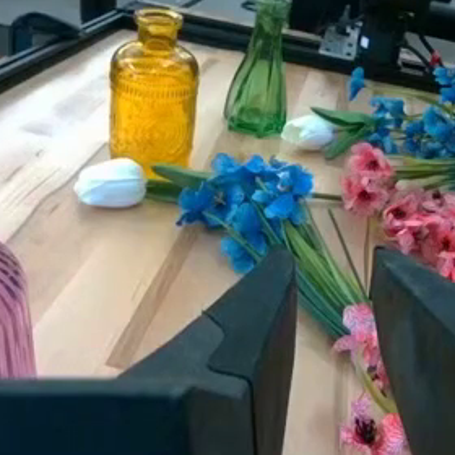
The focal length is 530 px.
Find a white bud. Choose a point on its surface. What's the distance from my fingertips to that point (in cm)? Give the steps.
Where the fingertips would meet: pixel (339, 269), depth ~ 11.0 cm
White bud: pixel (111, 181), depth ~ 36.0 cm
Forward = object depth - fingertip depth = 36.0 - 11.0 = 25.0 cm
Right of the fingertips ~ -13.3 cm
Down from the fingertips ~ -1.6 cm
Straight-line distance = sqrt(forward**2 + right**2 + down**2) = sqrt(25.0**2 + (-13.3)**2 + (-1.6)**2) = 28.4 cm
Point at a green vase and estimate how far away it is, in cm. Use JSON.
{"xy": [255, 101], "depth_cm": 50.7}
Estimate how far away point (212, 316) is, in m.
0.07
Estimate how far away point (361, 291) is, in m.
0.31
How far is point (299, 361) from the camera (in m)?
0.28
